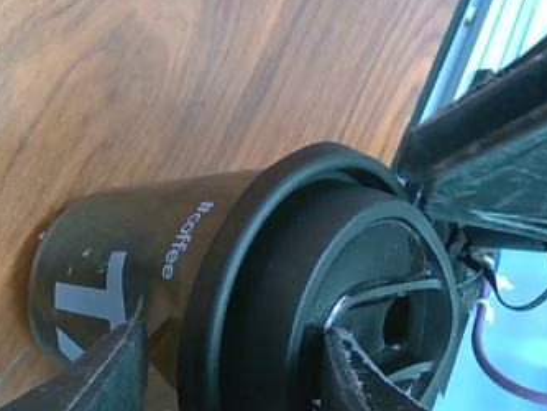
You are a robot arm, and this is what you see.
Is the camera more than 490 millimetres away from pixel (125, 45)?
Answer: no
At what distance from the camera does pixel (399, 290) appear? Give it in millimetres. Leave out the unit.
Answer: 156
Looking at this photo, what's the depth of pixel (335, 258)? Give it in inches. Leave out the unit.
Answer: 5.5
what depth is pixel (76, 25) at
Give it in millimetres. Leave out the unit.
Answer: 205
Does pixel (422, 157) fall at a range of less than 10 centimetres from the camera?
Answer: no
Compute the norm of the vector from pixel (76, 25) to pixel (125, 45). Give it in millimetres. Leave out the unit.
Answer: 20
